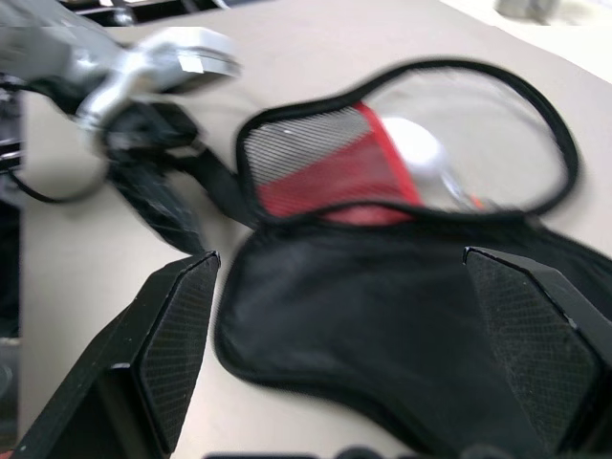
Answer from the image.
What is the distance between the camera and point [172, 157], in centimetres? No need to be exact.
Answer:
Roughly 26 cm from the viewpoint.
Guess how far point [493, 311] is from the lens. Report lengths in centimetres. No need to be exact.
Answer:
Roughly 9 cm.
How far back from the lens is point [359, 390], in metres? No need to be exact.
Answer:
It's about 0.20 m away.
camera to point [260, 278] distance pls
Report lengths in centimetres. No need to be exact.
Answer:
It's roughly 24 cm from the lens.
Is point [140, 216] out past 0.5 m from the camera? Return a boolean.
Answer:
false
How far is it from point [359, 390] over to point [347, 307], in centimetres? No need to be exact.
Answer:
Best guess: 5 cm.
